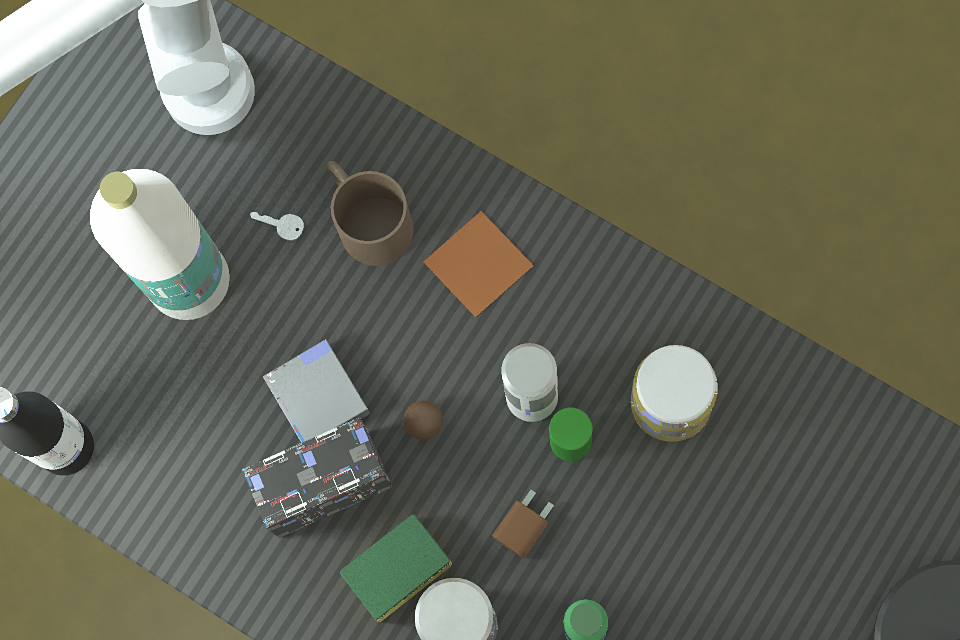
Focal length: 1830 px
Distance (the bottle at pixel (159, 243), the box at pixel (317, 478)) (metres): 0.28
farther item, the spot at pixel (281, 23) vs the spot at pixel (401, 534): spot at pixel (281, 23)
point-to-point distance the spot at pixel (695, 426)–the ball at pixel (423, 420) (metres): 0.27
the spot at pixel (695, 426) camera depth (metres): 1.79
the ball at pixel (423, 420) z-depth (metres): 1.83
